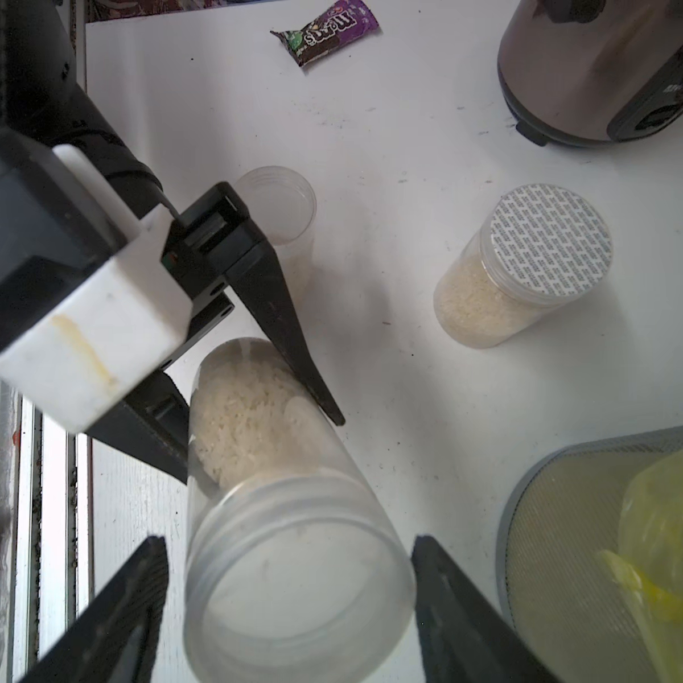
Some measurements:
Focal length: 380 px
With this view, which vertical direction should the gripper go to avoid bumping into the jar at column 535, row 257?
down
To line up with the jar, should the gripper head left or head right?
right
